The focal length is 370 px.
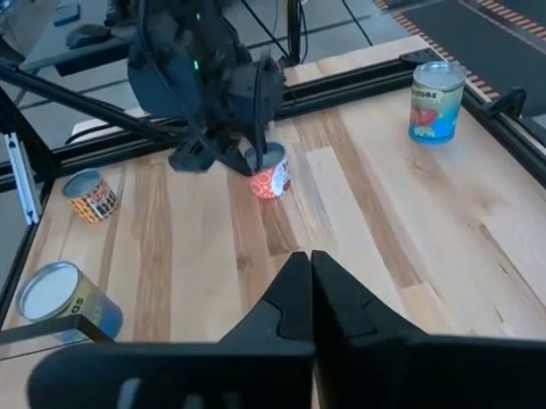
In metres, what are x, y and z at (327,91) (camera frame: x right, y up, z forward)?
(0.101, 0.212, 0.695)

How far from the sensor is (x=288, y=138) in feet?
2.099

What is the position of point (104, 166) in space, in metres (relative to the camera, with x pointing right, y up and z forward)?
(-0.314, 0.071, 0.681)

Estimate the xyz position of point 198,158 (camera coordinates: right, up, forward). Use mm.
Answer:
(-78, 48, 388)

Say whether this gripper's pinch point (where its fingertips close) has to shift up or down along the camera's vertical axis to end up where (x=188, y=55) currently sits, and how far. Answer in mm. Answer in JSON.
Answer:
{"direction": "up", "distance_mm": 144}

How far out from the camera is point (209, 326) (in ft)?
1.390

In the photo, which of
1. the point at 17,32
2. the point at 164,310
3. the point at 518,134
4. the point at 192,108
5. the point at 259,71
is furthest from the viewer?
the point at 17,32

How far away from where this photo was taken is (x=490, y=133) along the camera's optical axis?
556mm

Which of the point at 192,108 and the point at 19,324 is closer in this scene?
the point at 192,108

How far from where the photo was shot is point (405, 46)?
0.757 metres

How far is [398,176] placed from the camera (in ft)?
1.739

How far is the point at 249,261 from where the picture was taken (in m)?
0.475

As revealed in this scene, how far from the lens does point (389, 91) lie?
0.677 meters

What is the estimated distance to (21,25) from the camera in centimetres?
354.9

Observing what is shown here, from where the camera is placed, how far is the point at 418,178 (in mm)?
522

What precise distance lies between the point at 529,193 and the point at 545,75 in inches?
82.77

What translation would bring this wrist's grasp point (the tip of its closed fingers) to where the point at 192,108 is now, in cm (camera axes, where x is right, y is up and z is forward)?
(-8.2, 10.7, 22.8)

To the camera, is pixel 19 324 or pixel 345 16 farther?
pixel 345 16

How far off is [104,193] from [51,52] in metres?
0.619

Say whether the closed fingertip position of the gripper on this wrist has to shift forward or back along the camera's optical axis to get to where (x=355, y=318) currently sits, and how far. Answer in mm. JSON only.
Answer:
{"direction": "back", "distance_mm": 43}

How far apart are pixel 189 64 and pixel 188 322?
11.24 inches

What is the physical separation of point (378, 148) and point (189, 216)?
30.9 cm

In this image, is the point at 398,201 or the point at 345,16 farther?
the point at 345,16

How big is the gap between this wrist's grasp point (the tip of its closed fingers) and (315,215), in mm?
404

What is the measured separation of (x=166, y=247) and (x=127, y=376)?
505 millimetres

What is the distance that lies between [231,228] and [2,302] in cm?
33.5

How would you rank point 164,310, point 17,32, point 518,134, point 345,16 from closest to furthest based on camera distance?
point 164,310, point 518,134, point 345,16, point 17,32
